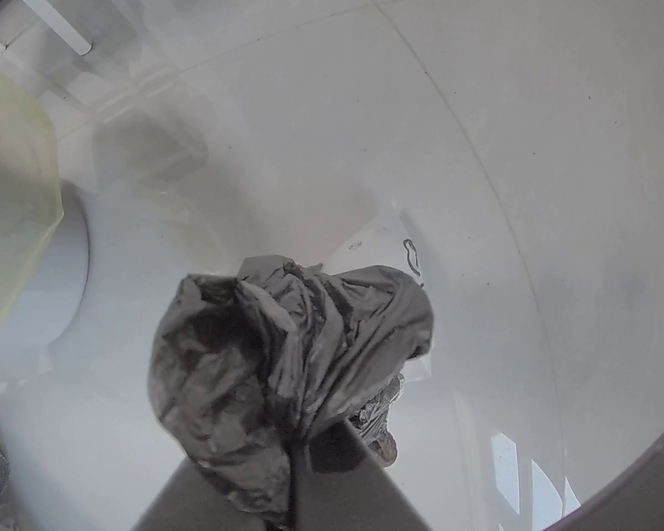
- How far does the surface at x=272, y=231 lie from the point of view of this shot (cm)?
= 22.1
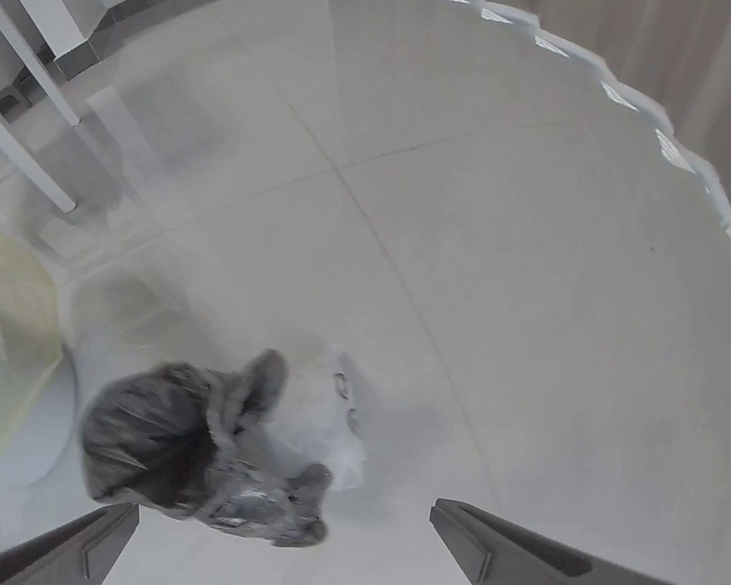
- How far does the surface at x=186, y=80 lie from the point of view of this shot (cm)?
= 56.5
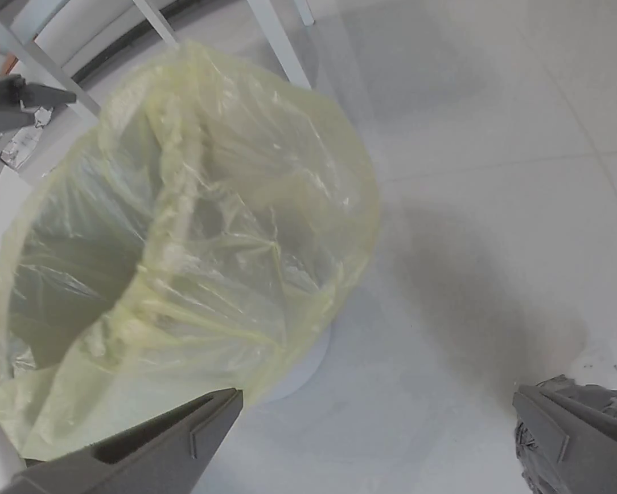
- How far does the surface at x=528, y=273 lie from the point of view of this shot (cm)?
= 25.1
